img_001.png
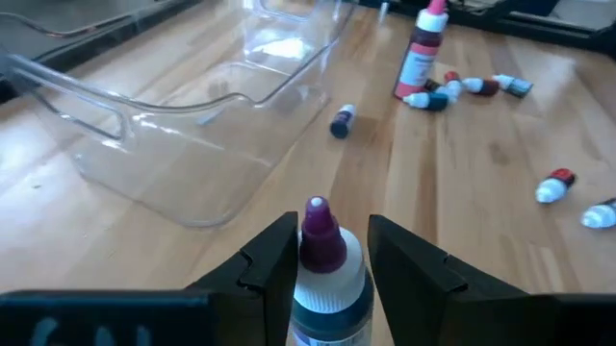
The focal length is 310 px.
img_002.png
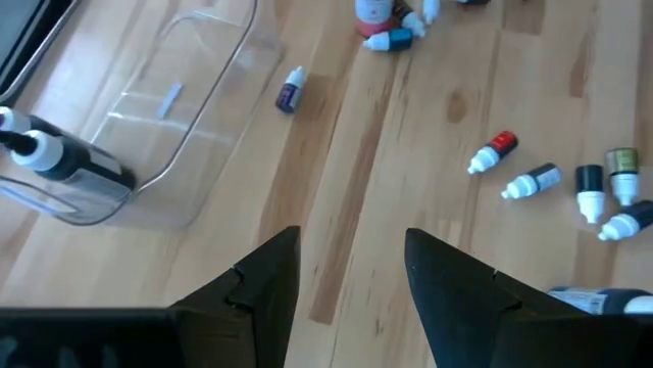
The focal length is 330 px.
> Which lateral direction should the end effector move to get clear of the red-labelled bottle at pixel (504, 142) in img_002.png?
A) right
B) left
B) left
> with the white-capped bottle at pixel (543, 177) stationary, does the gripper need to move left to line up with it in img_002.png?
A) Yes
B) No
B) No
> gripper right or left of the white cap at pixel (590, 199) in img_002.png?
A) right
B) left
B) left
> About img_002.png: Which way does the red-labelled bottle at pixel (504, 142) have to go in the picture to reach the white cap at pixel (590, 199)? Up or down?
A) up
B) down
B) down
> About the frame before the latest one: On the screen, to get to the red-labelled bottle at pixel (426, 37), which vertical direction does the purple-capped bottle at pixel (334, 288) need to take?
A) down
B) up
B) up
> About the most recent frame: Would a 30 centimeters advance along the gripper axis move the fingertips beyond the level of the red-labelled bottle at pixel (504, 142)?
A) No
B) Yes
B) Yes
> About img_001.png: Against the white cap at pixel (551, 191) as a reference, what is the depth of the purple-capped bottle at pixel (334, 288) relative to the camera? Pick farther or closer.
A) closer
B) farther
A) closer
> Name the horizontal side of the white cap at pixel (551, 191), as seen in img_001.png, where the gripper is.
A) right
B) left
B) left
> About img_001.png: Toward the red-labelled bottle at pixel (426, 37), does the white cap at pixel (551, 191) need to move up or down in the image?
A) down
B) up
B) up
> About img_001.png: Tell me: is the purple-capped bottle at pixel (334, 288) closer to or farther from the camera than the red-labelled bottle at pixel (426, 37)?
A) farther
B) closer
B) closer
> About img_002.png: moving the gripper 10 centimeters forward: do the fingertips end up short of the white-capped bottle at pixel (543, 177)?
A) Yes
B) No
A) Yes
